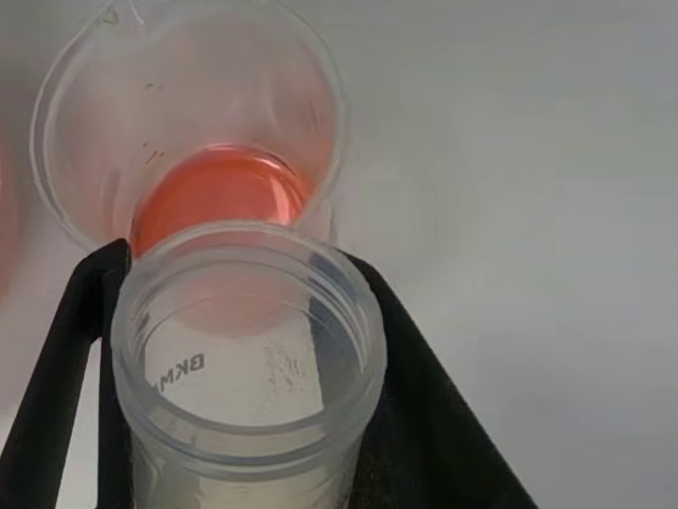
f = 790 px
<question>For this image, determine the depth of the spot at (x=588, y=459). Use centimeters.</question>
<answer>About 28.5 centimeters from the camera.</answer>
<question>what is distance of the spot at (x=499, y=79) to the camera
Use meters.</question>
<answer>0.320 meters from the camera.</answer>
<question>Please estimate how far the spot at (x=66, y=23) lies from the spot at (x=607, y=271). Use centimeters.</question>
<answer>Just about 23.1 centimeters.</answer>
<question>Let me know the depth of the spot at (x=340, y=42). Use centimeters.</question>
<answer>Depth: 32.2 centimeters.</answer>
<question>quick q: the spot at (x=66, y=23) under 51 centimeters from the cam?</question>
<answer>yes</answer>
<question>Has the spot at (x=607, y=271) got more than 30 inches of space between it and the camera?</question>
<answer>no</answer>
